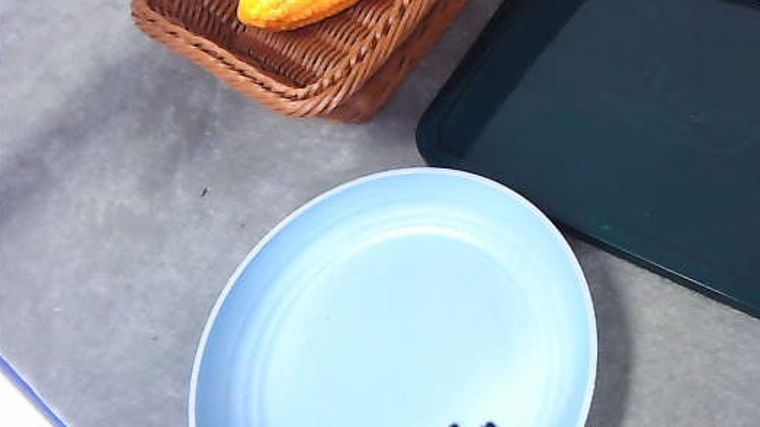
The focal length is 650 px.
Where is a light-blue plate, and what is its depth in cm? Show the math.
Pixel: (414, 302)
Edges: (193, 382), (596, 356)
Span in the image = √((596 - 193)² + (382 - 356)²) = 404 px
Actual span ≈ 19.0 cm
Depth = focal length × actual span / span in the image = 650 × 19.0 / 404 = 30.6 cm
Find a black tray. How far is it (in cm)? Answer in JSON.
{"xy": [721, 128], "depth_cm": 31.6}
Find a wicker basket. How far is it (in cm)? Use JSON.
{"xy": [317, 55], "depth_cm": 40.8}
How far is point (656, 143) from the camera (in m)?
0.324
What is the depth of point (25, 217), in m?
0.447
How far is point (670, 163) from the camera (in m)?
0.317
